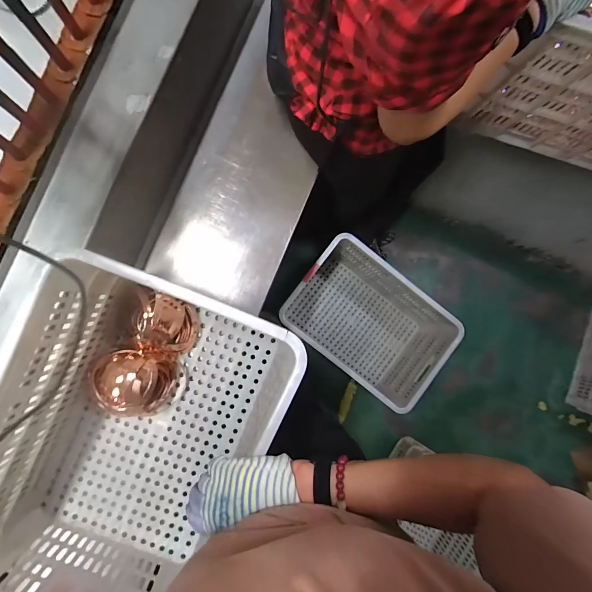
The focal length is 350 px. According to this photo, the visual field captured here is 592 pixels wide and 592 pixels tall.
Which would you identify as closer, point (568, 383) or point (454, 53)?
point (454, 53)

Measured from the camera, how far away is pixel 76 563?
577 millimetres

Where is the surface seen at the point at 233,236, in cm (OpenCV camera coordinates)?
(-12.9, -12.3, 71.7)

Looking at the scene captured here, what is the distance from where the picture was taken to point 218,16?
0.61 metres

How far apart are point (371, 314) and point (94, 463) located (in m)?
0.94

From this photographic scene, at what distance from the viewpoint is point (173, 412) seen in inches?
26.53

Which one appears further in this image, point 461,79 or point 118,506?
point 118,506

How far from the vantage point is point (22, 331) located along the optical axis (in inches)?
16.38

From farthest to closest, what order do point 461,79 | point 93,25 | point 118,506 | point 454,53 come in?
point 118,506, point 93,25, point 461,79, point 454,53

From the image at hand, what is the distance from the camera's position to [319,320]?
1285mm

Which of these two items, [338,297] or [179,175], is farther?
[338,297]

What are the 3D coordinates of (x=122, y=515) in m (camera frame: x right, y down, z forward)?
(-0.329, 0.416, 0.651)

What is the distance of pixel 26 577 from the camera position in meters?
0.52

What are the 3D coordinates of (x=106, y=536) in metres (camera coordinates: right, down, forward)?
(-0.356, 0.452, 0.645)

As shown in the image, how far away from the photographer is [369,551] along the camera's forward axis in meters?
0.26

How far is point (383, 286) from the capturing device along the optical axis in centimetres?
120.7

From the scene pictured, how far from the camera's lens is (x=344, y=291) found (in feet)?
4.20

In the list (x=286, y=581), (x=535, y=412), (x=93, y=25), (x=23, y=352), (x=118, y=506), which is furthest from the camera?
(x=535, y=412)

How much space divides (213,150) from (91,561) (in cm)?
78.1

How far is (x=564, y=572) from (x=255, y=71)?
33.33 inches

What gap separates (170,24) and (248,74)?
0.20m

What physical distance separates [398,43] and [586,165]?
70.0 centimetres

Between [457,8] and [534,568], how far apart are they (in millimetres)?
404
